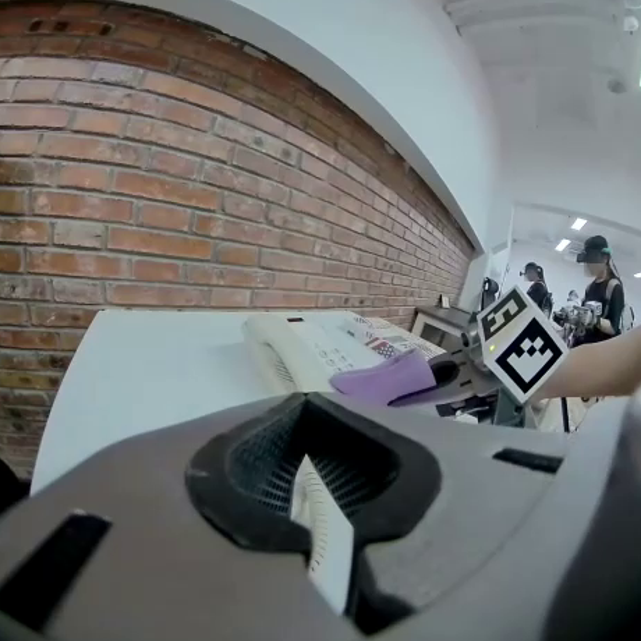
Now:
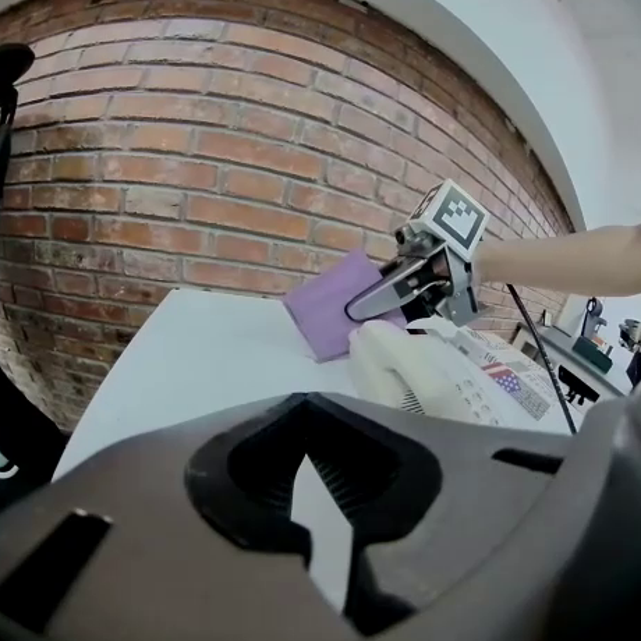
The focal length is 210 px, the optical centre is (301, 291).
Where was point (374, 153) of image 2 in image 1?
[263, 186]
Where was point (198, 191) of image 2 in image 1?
[117, 223]
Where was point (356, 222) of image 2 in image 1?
[251, 241]
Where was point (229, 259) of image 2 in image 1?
[146, 280]
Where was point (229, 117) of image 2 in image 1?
[142, 159]
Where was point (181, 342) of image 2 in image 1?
[115, 349]
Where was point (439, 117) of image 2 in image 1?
[321, 150]
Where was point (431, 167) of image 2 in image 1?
[313, 192]
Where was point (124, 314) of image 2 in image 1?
[56, 339]
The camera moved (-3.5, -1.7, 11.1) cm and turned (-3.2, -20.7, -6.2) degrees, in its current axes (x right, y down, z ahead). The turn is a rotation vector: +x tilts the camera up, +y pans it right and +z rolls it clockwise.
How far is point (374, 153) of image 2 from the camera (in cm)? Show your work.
Same point in image 1: (263, 186)
Lens distortion: too large to triangulate
Depth by eye ~ 37.8 cm
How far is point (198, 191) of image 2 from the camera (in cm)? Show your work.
Same point in image 1: (117, 223)
Lens distortion: too large to triangulate
Depth by eye ~ 33.2 cm
